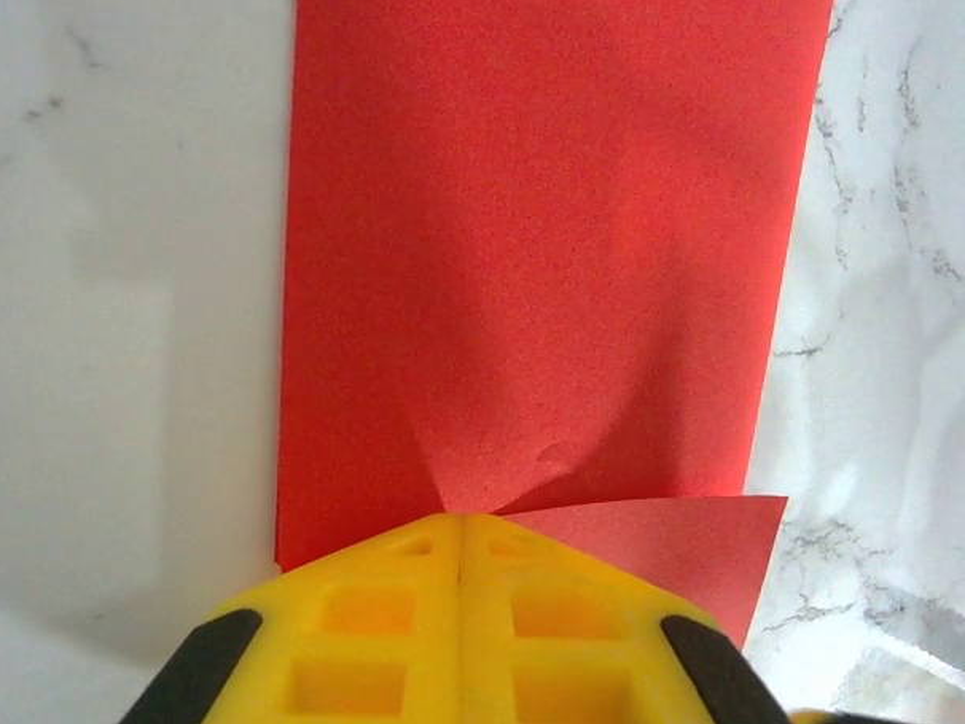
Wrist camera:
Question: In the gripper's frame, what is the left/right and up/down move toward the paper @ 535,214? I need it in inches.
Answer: It's 0.4 in to the right and 1.8 in up in the gripper's frame.

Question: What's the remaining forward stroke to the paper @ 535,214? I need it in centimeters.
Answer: Around 1.9 cm forward.

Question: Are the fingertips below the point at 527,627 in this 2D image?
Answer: No.

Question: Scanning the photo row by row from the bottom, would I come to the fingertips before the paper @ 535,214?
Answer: Yes.

